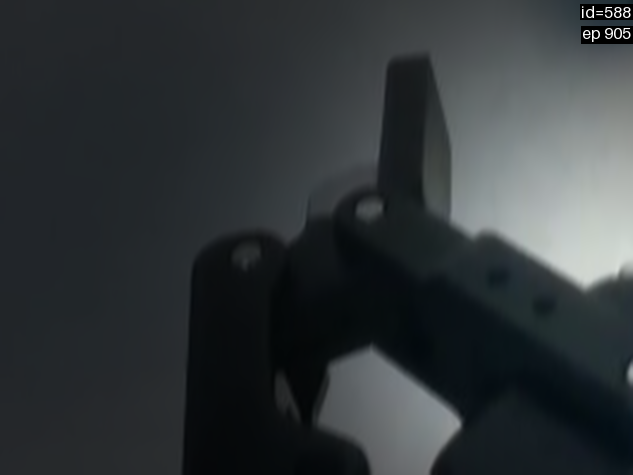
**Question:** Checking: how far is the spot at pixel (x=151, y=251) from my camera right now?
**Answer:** 40.8 cm

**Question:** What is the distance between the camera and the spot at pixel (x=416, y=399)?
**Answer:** 43.7 cm

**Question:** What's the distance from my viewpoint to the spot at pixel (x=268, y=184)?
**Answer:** 38.9 cm

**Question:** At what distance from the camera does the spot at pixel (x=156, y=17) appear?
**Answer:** 36.0 cm

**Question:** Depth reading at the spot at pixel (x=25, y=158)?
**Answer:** 39.1 cm

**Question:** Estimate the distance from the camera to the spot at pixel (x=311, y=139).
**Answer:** 37.8 cm

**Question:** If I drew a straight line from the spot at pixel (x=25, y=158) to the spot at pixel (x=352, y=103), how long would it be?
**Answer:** 8.8 cm

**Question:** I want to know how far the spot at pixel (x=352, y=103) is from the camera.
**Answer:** 37.0 cm

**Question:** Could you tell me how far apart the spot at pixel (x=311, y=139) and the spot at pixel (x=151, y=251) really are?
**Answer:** 6.1 cm

